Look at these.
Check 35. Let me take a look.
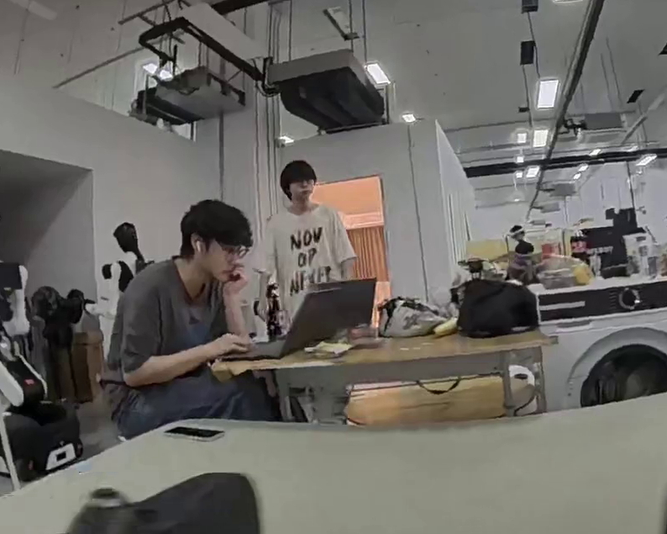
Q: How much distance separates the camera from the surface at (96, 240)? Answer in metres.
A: around 4.73m
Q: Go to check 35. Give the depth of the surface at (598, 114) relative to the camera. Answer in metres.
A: around 7.59m
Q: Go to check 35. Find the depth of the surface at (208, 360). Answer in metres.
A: around 1.46m
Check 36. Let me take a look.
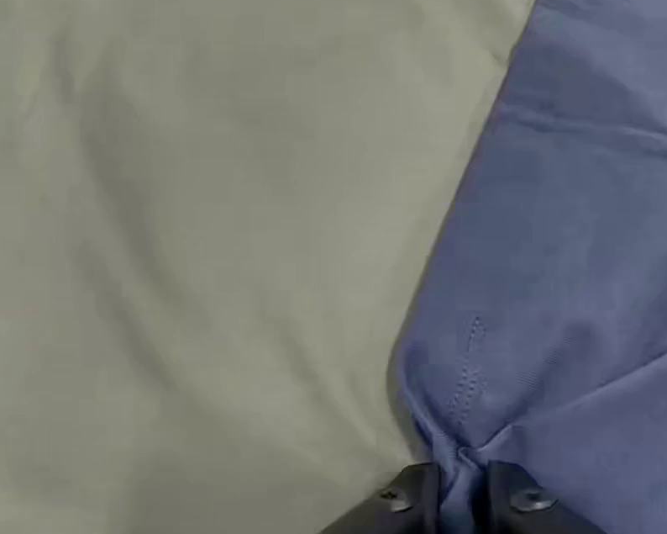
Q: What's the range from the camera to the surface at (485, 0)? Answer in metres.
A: around 0.21m
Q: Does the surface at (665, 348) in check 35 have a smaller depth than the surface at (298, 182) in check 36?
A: no
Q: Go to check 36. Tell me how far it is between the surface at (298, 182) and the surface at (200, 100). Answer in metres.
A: around 0.06m
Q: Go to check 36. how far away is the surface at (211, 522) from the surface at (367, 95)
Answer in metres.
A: around 0.15m
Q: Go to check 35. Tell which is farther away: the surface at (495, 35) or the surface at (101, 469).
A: the surface at (495, 35)
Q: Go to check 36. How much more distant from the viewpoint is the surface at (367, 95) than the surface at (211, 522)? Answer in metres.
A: around 0.07m
